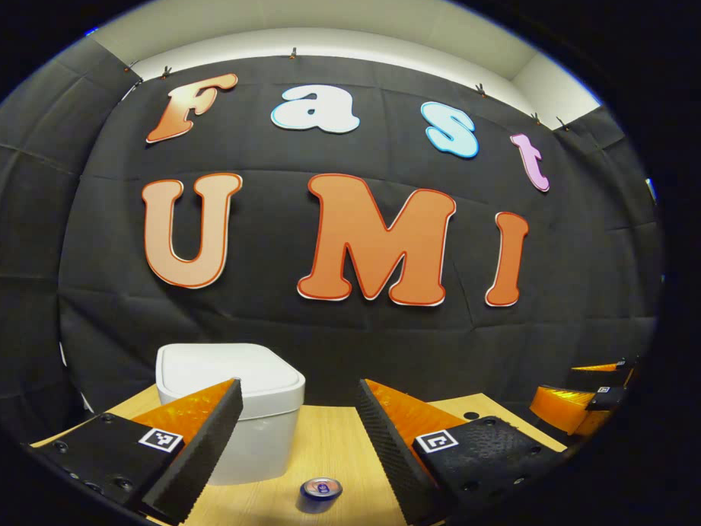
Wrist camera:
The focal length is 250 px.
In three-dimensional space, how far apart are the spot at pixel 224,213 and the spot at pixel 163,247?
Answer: 21.5 cm
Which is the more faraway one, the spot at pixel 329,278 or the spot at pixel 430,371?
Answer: The spot at pixel 430,371
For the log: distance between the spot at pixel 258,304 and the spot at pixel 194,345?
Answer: 19.6 cm
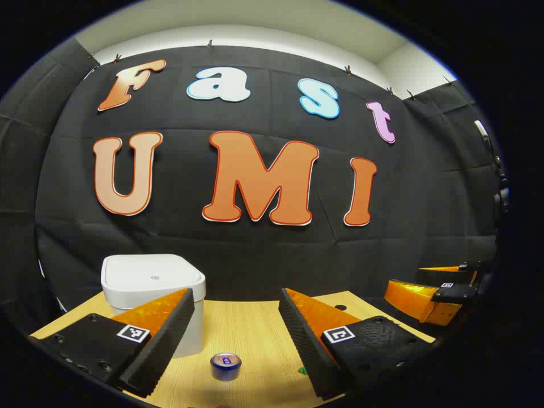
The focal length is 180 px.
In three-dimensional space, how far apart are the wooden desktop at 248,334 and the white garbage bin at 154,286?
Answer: 40.0 cm
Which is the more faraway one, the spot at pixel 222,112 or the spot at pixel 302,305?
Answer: The spot at pixel 222,112
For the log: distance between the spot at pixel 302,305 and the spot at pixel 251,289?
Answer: 60.0 cm
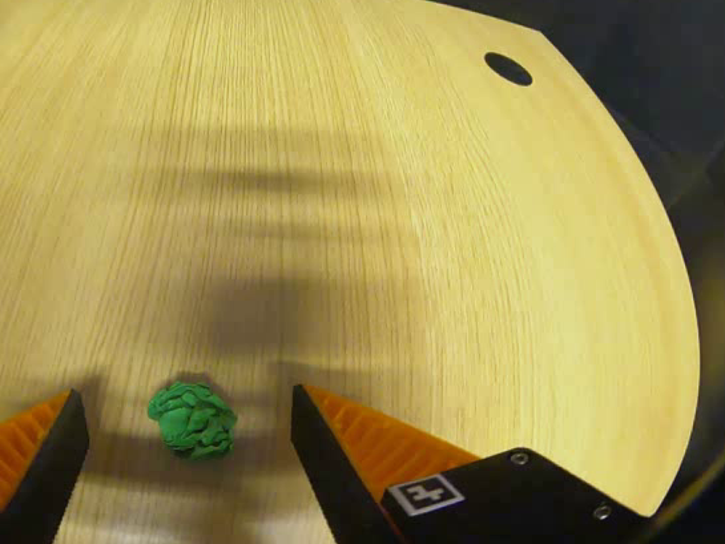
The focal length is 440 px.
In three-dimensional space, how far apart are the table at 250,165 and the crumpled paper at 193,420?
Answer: 14.9 cm
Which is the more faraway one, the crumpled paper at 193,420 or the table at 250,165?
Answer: The table
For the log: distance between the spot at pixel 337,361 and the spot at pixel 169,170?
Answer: 13.6 cm
